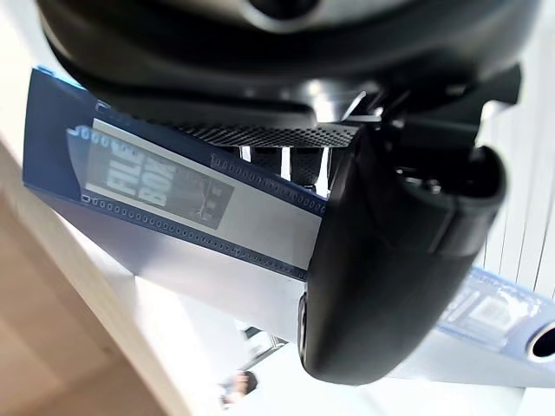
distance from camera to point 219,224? 3.4 inches
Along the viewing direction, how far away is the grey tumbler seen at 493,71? I don't see any grey tumbler in this image.
